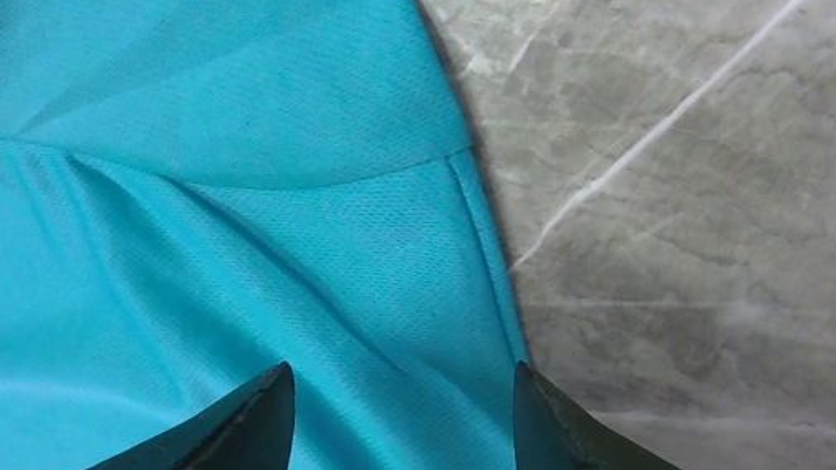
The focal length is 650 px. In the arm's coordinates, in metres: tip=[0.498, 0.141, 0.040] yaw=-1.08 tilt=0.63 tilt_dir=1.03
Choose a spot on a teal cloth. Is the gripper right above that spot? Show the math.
Teal cloth: pixel (176, 169)
Going straight down, the gripper lands at: (428, 349)
Offset right in the picture ≈ -0.069 m
Offset up in the picture ≈ 0.043 m
Picture right, in the arm's axes = (cos(yaw), sin(yaw)) = (cos(-1.08), sin(-1.08)) = (0.471, -0.882)
Picture up, in the arm's axes = (-sin(yaw), cos(yaw)) = (0.882, 0.471)
Move = offset right × picture right + offset up × picture up = -0.069 × (0.471, -0.882) + 0.043 × (0.882, 0.471) = (0.005, 0.081) m
Goal = tip + move = (0.498, 0.141) + (0.005, 0.081) = (0.503, 0.222) m
Length of the move = √(0.005² + 0.081²) = 0.081 m
Lined up (within 0.02 m)? 0.081 ≥ 0.02, so no
